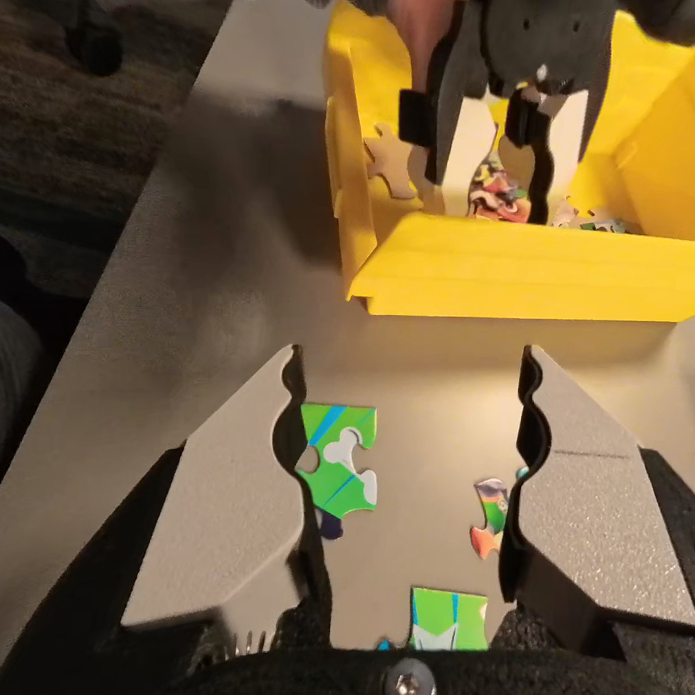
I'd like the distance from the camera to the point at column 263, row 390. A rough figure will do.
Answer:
11cm.
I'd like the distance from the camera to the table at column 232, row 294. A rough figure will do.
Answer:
28cm.
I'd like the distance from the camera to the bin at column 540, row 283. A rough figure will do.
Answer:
25cm.
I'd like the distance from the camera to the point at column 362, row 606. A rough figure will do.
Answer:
20cm.
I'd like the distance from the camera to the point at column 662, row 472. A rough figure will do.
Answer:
7cm.
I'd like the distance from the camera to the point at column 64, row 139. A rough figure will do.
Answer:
120cm.
